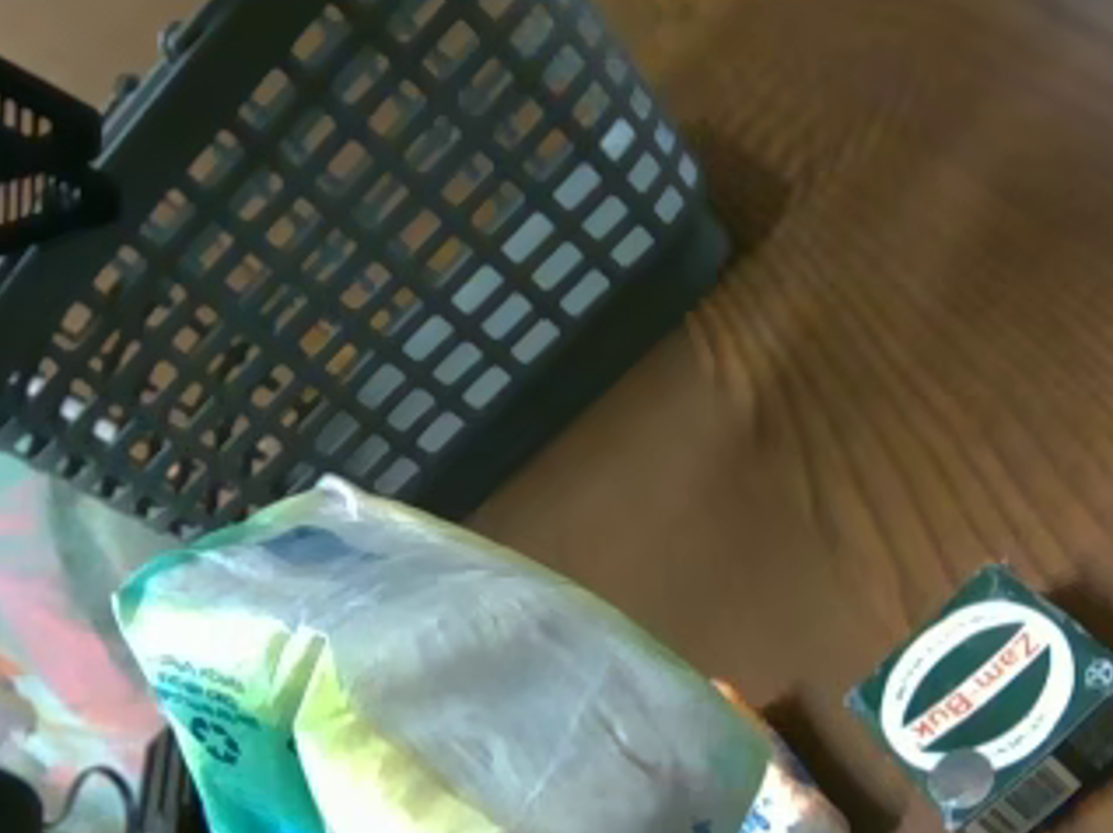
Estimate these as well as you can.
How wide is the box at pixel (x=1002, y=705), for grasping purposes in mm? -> Approx. 60 mm.
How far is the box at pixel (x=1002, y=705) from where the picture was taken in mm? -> Approx. 314 mm.
